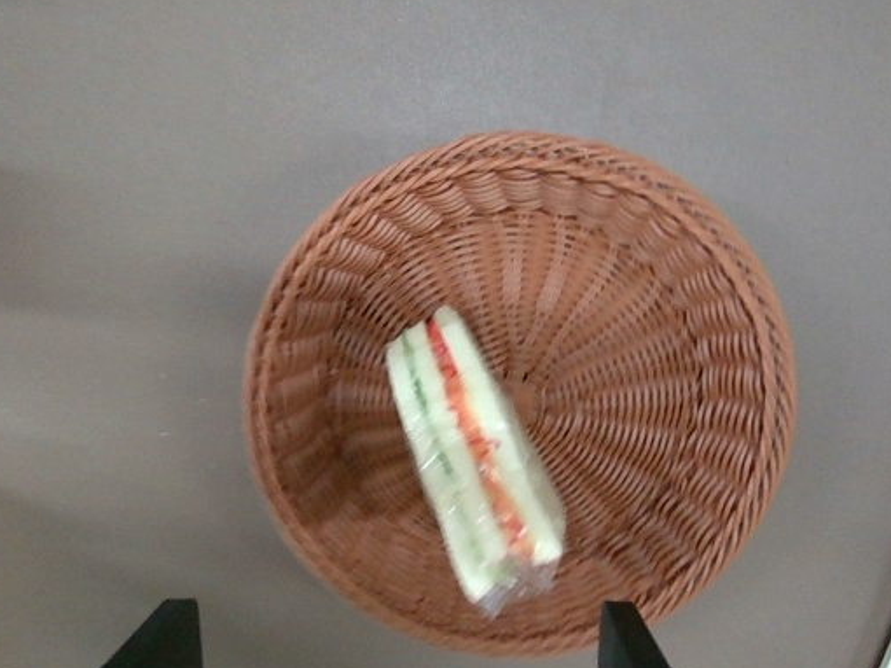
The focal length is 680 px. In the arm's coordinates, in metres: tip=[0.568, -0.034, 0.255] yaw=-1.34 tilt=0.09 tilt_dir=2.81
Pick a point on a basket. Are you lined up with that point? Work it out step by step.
Basket: at (615, 301)
Going straight down, the gripper lands at: (447, 408)
Error right in the image ≈ 0.093 m
Error up in the image ≈ 0.048 m
Image right, in the arm's axes = (cos(yaw), sin(yaw)) = (cos(-1.34), sin(-1.34)) = (0.229, -0.973)
Image up, in the arm's axes = (-sin(yaw), cos(yaw)) = (0.973, 0.229)
Move = error right × image right + error up × image up = 0.093 × (0.229, -0.973) + 0.048 × (0.973, 0.229) = (0.068, -0.079) m
Goal = tip + move = (0.568, -0.034) + (0.068, -0.079) = (0.636, -0.113) m
Distance to move = √(0.068² + (-0.079)²) = 0.104 m
Lined up (within 0.02 m)? 0.104 ≥ 0.02, so no
